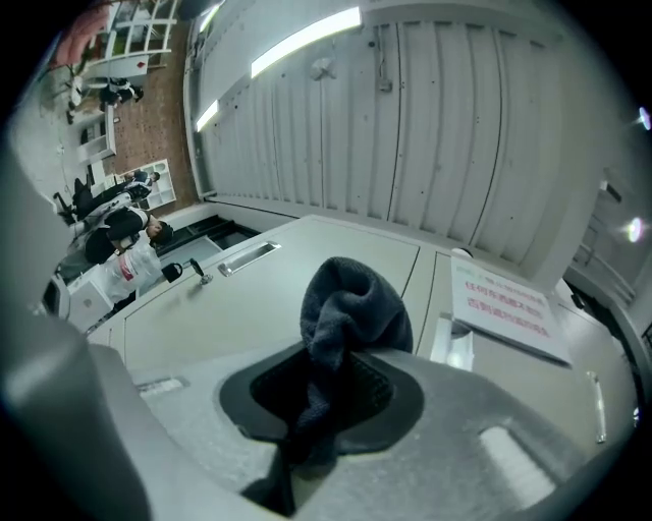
Depth of the spot at pixel [456, 239] from the viewer? Roughly is fine. Spell it out.
one hundred four centimetres
Which one's nearer, the spot at pixel [304, 277] or the spot at pixel [287, 124]?
the spot at pixel [304, 277]
Pick the nearer of the spot at pixel [220, 199] and the spot at pixel [188, 242].
the spot at pixel [188, 242]
camera to the spot at pixel [213, 138] distance pls
Roughly is fine. Spell it out.
two hundred fifty-four centimetres
Please tell me the depth of the spot at pixel [202, 208] as seen from the camera. Roughly is fine. Spell it out.
two hundred eighty-eight centimetres
how far apart the spot at pixel [220, 199] and the spot at pixel [304, 277]
Roughly is fine. Spell it out.
four hundred three centimetres
How far are the spot at pixel [213, 138] and the spot at pixel [287, 124] from each other? Roughly is fine. Spell it out.
two hundred seventy-four centimetres
